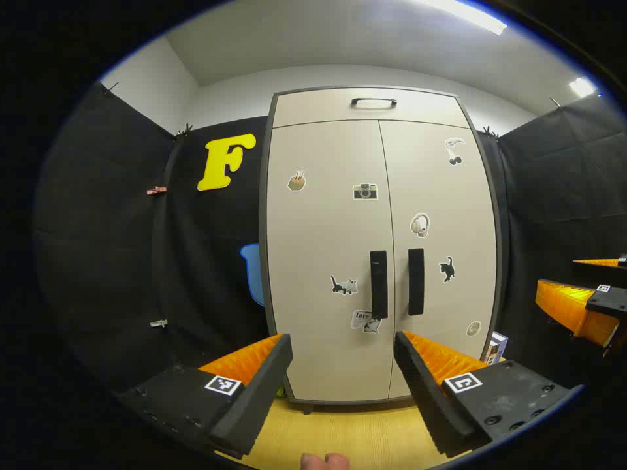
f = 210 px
Operator: Distance from camera to the black cat sticker located at 446,269: does it exceed 0.2 m? True or false?
Robot: true
Operator: How far from the camera would you say the black handle located at 373,99 is? In m, please. Reply in plain English.
Robot: About 0.425 m.
Operator: Along the viewing direction, how far away is the tall double-door shoe cabinet located at 379,248? In m, please. Reply in plain English.
Robot: I'd estimate 0.395 m.
Operator: Say the depth of pixel 206,279. In m, please. Reply in plain English.
Robot: Approximately 0.830 m.
Operator: Which lies at a shorter distance from the camera: pixel 204,230 or pixel 322,360? Reply in plain English.
Robot: That would be pixel 322,360.
Operator: Say the depth of pixel 326,134. In m, please. Reply in plain English.
Robot: Around 0.433 m.
Operator: What's the distance to pixel 298,382 from the camera position? In m, please. Reply in plain English.
Robot: Somewhere near 0.404 m.
